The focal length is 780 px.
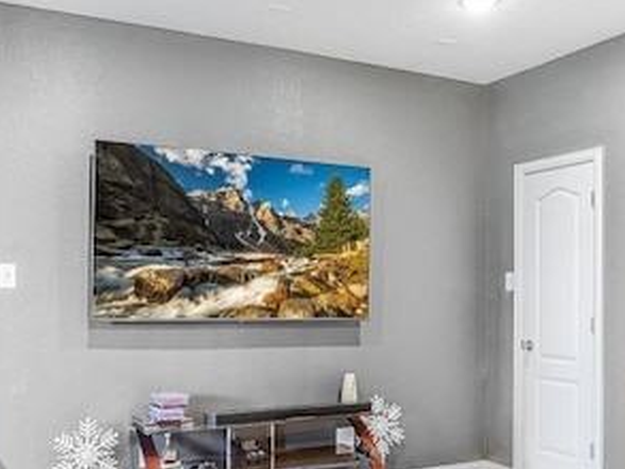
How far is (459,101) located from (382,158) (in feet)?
2.50

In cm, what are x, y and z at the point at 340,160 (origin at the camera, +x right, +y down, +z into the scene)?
(18, -45, 493)

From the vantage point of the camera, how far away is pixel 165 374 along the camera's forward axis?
14.1 feet

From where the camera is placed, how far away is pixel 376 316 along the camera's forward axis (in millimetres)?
4934

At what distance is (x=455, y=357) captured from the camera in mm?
5169

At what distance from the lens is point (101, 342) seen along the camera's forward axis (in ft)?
13.7

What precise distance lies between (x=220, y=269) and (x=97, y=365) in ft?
2.75

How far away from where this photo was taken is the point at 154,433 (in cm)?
400

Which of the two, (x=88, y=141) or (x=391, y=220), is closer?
(x=88, y=141)

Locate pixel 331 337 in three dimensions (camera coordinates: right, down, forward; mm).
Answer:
(122, 645, 4795)

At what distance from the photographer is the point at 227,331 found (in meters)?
4.48

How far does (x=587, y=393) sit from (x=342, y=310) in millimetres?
1532

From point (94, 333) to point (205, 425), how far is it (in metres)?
0.76

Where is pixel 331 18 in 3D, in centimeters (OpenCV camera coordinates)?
(11, -113, 425)

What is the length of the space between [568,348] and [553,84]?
163cm

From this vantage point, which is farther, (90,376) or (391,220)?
(391,220)

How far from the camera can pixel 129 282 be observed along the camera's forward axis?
4.17 metres

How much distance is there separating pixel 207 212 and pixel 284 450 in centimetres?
146

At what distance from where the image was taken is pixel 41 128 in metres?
4.14

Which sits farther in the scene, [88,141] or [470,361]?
[470,361]

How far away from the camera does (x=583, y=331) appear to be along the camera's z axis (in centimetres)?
452
